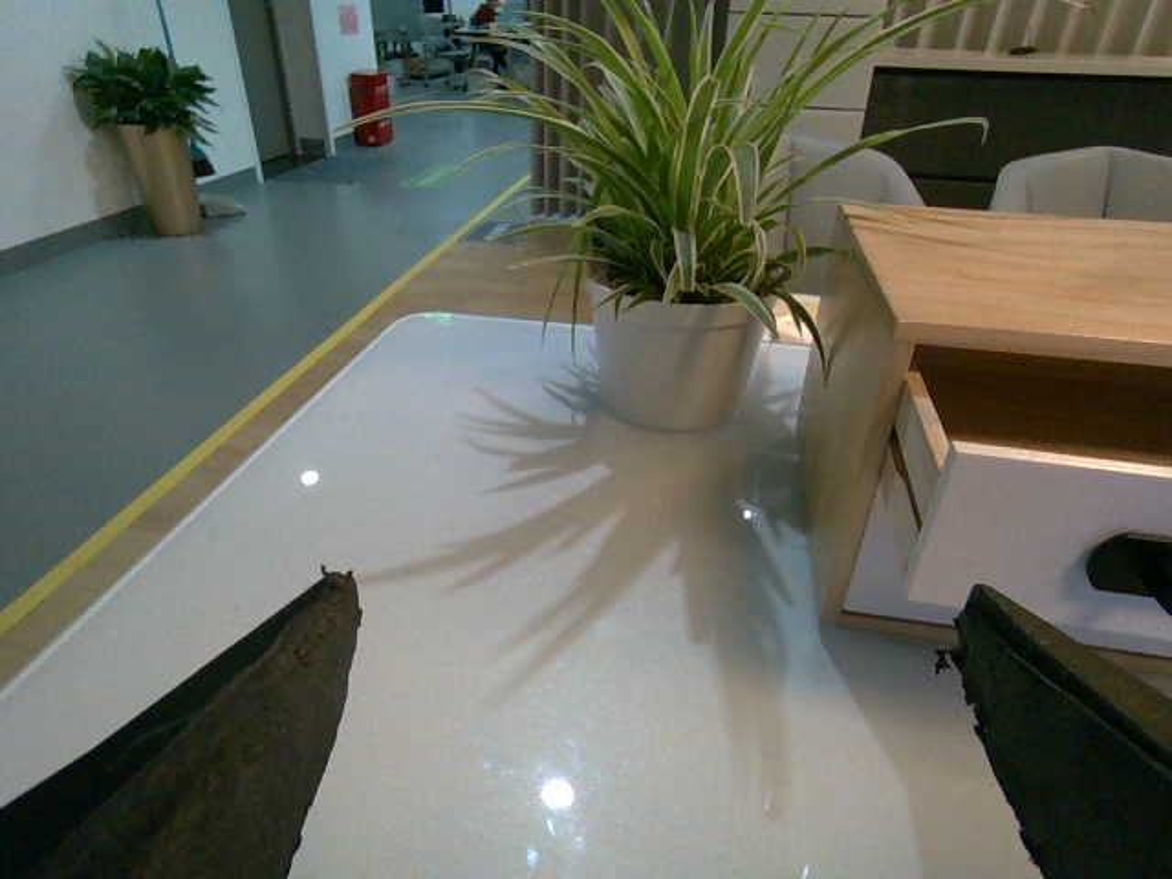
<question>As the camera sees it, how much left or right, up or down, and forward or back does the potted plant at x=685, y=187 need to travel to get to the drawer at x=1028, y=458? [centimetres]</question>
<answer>Right 9.2 cm, down 20.3 cm and back 27.8 cm</answer>
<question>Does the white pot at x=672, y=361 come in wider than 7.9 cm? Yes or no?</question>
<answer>Yes</answer>
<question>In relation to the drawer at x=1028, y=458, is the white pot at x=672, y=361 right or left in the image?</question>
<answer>Left</answer>
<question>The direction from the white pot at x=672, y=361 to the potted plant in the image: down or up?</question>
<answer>Up</answer>
